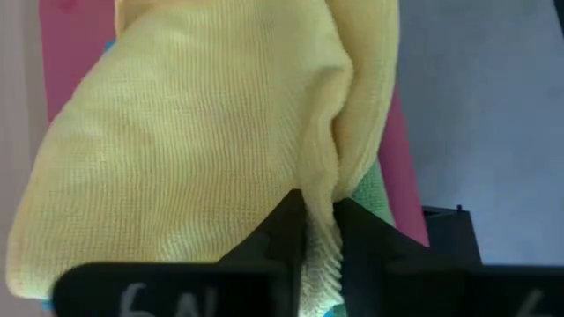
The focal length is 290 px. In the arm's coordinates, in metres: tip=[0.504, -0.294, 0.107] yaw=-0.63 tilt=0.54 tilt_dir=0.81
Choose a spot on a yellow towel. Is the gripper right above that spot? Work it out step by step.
Yellow towel: at (195, 151)
Going straight down, the gripper lands at: (307, 207)
Error right in the image ≈ -0.047 m
Error up in the image ≈ 0.024 m
Image right, in the arm's axes = (cos(yaw), sin(yaw)) = (cos(-0.63), sin(-0.63)) = (0.808, -0.589)
Image up, in the arm's axes = (-sin(yaw), cos(yaw)) = (0.589, 0.808)
Move = error right × image right + error up × image up = -0.047 × (0.808, -0.589) + 0.024 × (0.589, 0.808) = (-0.024, 0.047) m
New position = tip + move = (0.504, -0.294) + (-0.024, 0.047) = (0.480, -0.247) m
Distance to move = √((-0.024)² + 0.047²) = 0.053 m
Lined up (within 0.02 m)? 0.053 ≥ 0.02, so no
